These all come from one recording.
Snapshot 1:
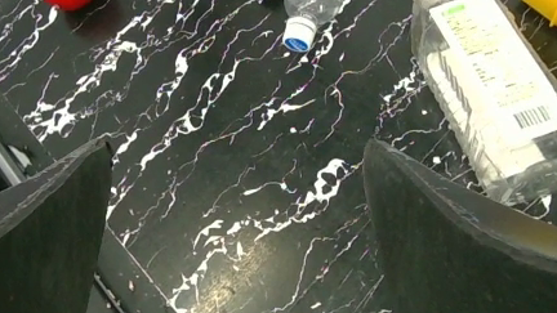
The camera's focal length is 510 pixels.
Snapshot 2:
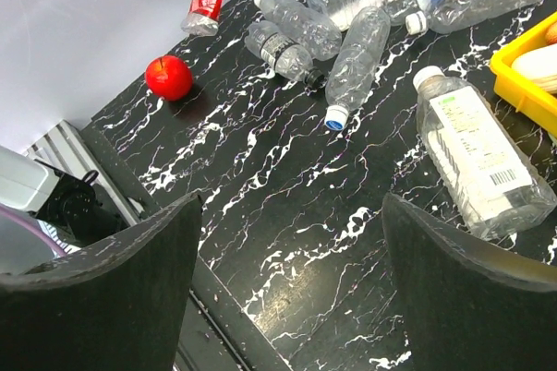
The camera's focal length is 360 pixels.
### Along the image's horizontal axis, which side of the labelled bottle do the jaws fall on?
left

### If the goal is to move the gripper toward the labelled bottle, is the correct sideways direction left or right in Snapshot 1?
right

